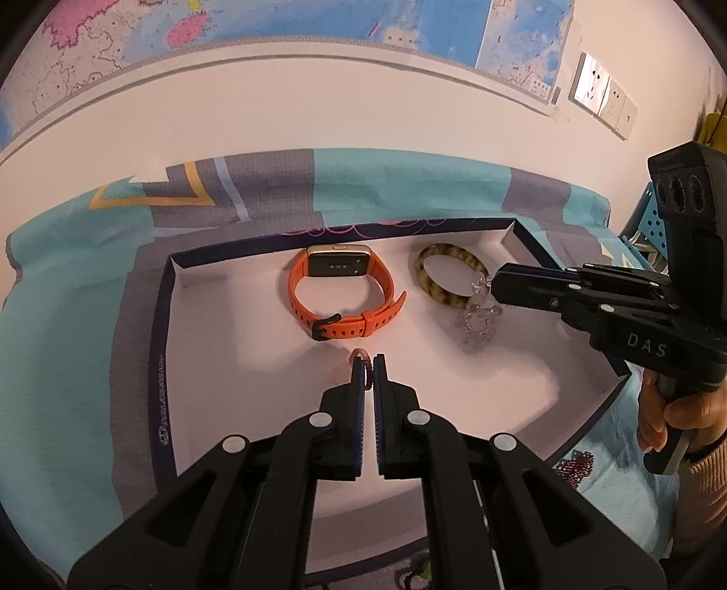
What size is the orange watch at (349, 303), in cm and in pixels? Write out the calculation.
Physical span: about 6.7 cm
Edges: (309, 248), (372, 333)
Span in pixels = sqrt((372 - 309)^2 + (333 - 248)^2) = 106 px
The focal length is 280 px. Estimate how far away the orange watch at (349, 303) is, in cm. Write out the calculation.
Depth = focal length * physical span / span in pixels = 280 * 6.7 / 106 = 17.7 cm
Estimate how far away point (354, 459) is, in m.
0.067
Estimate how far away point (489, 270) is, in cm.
22.6
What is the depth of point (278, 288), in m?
0.178
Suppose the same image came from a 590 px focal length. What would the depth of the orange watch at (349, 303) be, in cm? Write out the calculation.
Depth = focal length * physical span / span in pixels = 590 * 6.7 / 106 = 37.3 cm
